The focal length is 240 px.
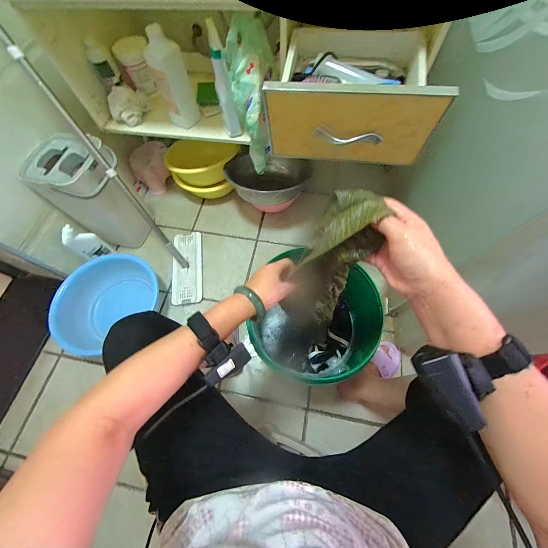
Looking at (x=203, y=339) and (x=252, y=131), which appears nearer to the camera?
(x=203, y=339)

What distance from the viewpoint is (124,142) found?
1.066 metres

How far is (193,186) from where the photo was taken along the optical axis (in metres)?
1.117

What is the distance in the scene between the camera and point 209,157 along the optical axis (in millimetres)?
1188

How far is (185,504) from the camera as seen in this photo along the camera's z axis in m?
0.366

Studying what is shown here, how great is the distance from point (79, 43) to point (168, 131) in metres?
0.295

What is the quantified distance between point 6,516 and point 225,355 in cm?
21.1

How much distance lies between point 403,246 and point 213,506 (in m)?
0.434

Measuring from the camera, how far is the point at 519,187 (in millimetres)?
451

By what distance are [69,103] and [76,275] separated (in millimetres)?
551

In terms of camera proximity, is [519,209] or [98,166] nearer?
[519,209]

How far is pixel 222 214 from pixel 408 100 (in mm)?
853

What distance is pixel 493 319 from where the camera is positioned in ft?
0.730

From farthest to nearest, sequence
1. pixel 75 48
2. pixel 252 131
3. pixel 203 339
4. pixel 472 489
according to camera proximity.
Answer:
pixel 75 48, pixel 252 131, pixel 472 489, pixel 203 339

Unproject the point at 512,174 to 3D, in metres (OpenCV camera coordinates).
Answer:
(0.464, -0.194, 0.465)

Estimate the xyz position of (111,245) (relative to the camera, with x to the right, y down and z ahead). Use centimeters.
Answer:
(-68.1, -12.1, 100.2)

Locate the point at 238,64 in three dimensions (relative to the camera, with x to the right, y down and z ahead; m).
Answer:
(-0.081, -0.482, 0.549)

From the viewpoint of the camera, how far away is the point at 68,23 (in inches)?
25.93

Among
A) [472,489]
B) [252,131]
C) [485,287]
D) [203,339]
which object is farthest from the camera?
[252,131]

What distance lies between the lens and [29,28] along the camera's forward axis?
1.931 feet

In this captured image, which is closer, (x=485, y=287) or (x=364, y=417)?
(x=485, y=287)

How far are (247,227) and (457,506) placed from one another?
1.000m

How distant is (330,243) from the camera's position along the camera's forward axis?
0.311m
